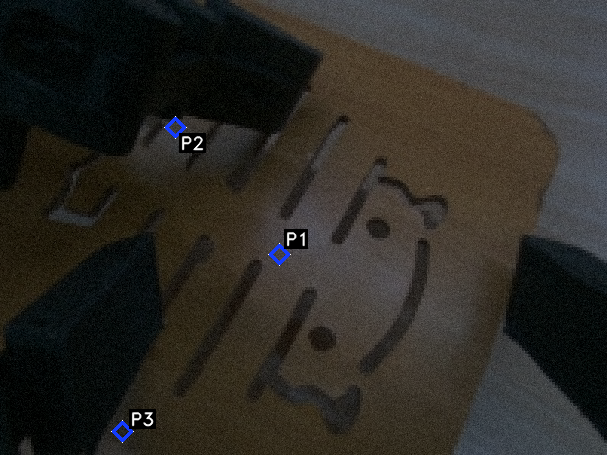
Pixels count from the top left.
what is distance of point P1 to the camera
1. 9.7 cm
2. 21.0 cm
1
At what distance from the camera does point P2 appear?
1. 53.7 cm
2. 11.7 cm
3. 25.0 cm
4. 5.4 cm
2
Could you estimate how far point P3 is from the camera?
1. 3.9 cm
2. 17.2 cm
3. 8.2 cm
3
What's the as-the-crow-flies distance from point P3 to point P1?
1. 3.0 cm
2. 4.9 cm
2
